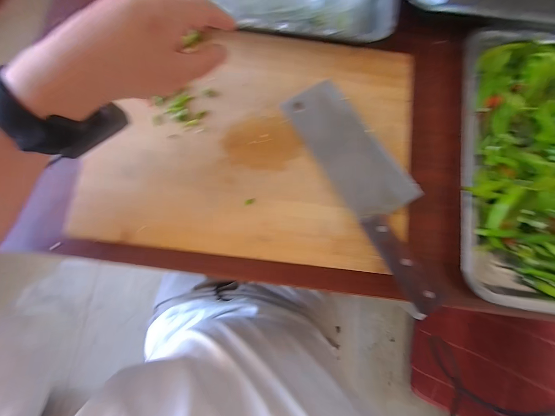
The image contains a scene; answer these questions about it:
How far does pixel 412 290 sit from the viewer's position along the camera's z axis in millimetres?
256

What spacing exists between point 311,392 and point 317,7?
1.531ft

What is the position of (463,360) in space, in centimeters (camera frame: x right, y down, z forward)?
(70.9, 58.3, 90.1)

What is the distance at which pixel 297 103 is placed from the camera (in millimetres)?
308

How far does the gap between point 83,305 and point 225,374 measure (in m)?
1.171

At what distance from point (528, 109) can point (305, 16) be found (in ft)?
1.057

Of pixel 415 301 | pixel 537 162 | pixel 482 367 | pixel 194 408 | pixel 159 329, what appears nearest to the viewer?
pixel 194 408

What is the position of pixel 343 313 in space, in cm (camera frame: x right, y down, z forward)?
(15.8, 25.2, 56.3)

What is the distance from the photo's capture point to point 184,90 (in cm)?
30.9

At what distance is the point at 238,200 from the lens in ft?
0.946

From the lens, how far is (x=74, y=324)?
3.333ft

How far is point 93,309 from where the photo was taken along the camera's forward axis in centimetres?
103.5

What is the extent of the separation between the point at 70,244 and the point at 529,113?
612 mm

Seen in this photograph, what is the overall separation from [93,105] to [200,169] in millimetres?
120

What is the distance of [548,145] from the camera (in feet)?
1.009

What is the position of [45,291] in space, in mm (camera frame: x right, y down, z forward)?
(-1011, 364, 1033)

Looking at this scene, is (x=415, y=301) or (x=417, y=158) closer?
(x=415, y=301)

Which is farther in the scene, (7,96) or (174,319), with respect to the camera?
(174,319)

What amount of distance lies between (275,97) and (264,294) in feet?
1.206

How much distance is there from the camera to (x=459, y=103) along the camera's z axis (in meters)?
0.324

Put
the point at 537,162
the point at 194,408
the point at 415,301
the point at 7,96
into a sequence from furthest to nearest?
1. the point at 537,162
2. the point at 415,301
3. the point at 194,408
4. the point at 7,96

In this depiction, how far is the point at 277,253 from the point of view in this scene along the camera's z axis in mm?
278
